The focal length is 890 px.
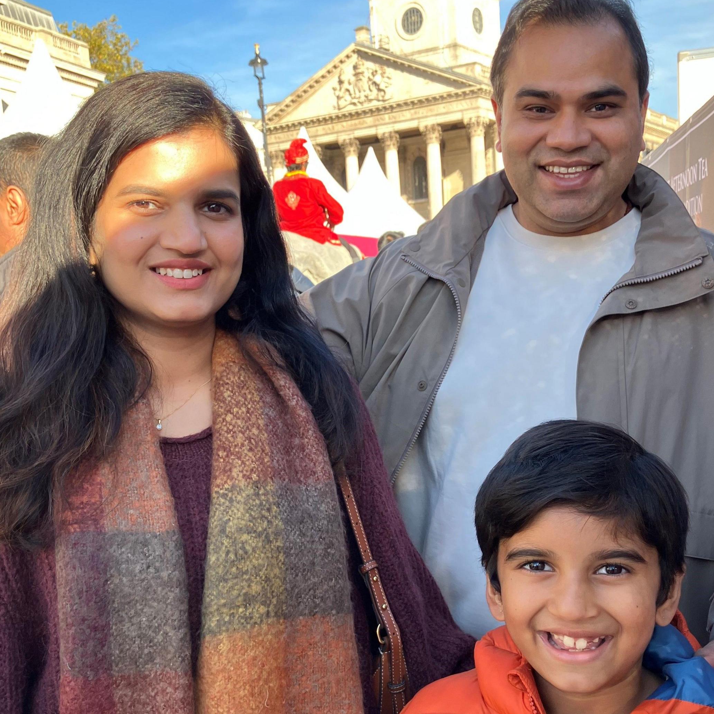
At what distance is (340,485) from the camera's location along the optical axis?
5.97ft

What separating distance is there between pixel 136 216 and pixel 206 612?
0.73 metres

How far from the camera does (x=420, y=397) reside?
90.7 inches

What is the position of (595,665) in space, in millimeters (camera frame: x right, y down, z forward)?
(403, 521, 1487)

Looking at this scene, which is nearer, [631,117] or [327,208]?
[631,117]

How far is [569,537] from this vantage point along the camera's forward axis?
5.02 feet

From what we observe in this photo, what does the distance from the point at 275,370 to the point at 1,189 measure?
2.51m

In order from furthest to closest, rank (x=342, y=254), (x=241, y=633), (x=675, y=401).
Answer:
(x=342, y=254), (x=675, y=401), (x=241, y=633)

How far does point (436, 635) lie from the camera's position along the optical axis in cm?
195

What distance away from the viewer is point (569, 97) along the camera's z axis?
2266 mm

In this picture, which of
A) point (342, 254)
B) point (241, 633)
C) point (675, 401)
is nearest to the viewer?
point (241, 633)

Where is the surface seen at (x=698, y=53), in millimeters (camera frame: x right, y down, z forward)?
(3022, -2682, 7850)

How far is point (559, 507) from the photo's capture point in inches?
61.4

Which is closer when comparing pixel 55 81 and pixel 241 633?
pixel 241 633

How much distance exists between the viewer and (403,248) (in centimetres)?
249

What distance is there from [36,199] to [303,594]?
2.99 ft

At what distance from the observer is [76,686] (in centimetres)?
148

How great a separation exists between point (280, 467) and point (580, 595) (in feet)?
1.94

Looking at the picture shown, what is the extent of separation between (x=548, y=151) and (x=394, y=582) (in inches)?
46.2

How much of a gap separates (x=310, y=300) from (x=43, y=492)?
3.69 ft

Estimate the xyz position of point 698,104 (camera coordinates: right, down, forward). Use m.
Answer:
(3.01, -2.23, 7.83)

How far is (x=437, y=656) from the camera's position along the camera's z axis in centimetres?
193

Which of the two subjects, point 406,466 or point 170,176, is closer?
point 170,176
